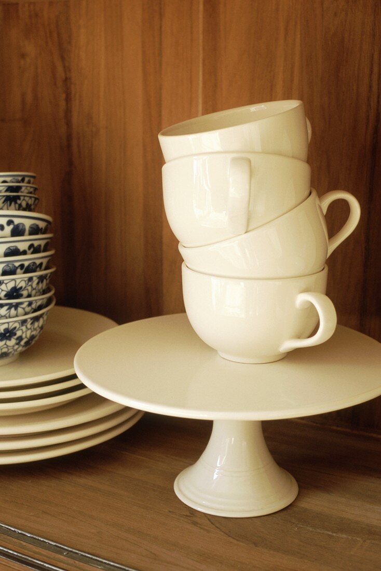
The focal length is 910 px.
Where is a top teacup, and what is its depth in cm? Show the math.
Pixel: (242, 131)
Edges: (159, 139), (309, 125)
Span in the image = √((309 - 159)² + (139 - 125)²) = 151 px
Real span ≈ 10.2 cm
Depth = focal length × real span / span in the image = 910 × 10.2 / 151 = 61.5 cm
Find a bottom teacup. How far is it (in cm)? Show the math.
Pixel: (258, 313)
Edges: (186, 310), (336, 318)
Span in the image = √((336 - 186)² + (318 - 310)²) = 150 px
Real span ≈ 10.2 cm
Depth = focal length × real span / span in the image = 910 × 10.2 / 150 = 61.9 cm
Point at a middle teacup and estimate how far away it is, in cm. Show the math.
Pixel: (278, 243)
Edges: (189, 267), (358, 217)
Span in the image = √((358 - 189)² + (267 - 217)²) = 176 px
Real span ≈ 11.8 cm
Depth = focal length × real span / span in the image = 910 × 11.8 / 176 = 61.0 cm
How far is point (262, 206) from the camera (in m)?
0.597
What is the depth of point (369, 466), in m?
0.711
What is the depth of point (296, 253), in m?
0.606
